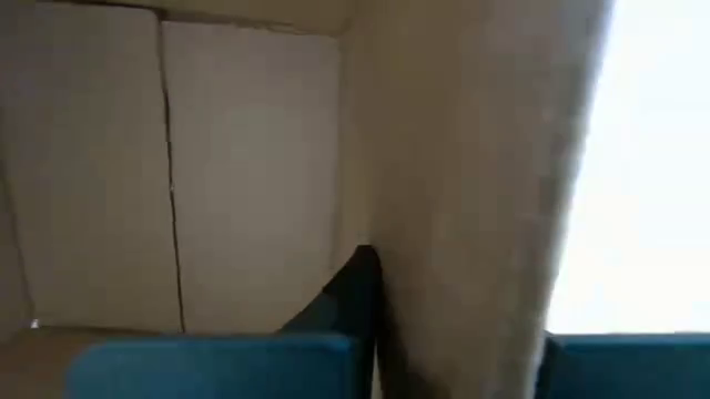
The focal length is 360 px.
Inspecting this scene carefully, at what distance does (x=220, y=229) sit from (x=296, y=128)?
76 mm

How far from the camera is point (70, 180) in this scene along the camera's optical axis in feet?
0.670

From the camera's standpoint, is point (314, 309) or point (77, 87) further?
point (77, 87)

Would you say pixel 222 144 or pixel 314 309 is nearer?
pixel 314 309

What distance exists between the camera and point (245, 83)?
0.197m

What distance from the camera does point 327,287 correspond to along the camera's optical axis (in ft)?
0.250

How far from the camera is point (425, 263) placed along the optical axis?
7.1 cm

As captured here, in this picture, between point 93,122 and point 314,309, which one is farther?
point 93,122

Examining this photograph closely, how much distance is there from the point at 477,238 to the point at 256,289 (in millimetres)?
190

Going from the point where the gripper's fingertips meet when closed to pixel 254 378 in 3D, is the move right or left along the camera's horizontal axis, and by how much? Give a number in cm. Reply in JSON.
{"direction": "left", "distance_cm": 2.0}

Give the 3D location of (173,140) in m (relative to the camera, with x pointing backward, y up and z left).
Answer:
(-0.202, 0.036, 0.104)

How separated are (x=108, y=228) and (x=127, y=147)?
51 millimetres

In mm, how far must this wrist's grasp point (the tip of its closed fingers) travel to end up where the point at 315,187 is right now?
108

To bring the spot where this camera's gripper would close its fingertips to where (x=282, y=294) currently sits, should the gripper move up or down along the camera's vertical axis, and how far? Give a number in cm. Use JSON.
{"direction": "down", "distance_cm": 3.7}

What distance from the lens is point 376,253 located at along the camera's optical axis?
98 millimetres

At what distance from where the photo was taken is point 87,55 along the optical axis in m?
0.187

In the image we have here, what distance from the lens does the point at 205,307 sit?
0.731 ft

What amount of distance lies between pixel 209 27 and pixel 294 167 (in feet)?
0.282

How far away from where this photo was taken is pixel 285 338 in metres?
0.036

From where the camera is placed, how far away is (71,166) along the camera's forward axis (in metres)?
0.202

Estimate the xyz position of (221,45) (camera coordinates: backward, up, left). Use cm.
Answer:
(-19.1, 8.4, 7.3)

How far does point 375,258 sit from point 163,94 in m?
0.169

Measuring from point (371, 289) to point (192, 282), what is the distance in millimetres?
181

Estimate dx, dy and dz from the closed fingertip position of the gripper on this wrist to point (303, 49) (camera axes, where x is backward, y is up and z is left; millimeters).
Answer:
(-82, 102, 39)

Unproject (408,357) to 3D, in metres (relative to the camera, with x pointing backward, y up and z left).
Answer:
(-0.074, -0.032, -0.010)
